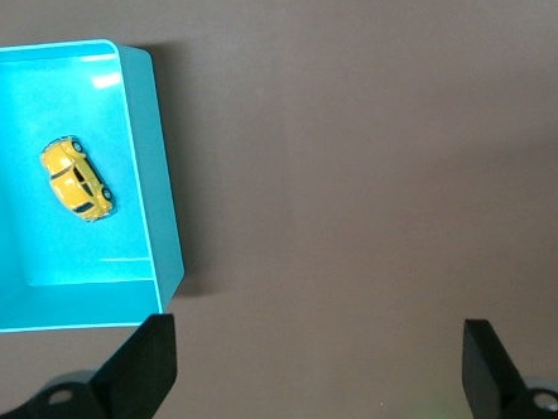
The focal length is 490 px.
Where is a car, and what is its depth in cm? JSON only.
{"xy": [76, 182], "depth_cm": 59.6}
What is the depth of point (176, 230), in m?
0.632
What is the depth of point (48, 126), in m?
0.620
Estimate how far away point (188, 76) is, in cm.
60.2
